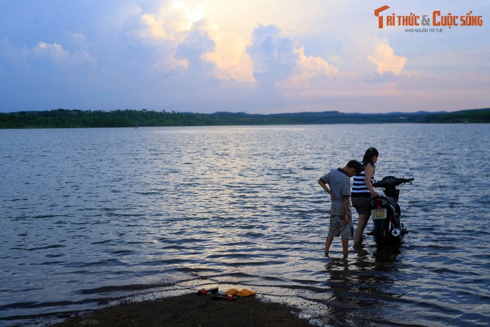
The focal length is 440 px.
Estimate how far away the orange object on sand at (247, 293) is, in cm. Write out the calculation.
Opposite edges: (237, 292), (256, 292)
Actual span ≈ 31.3 cm
Apparent span = 256 - 237 = 19 px
Depth = focal length · actual span / apparent span = 440 · 31.3 / 19 = 724.8 cm
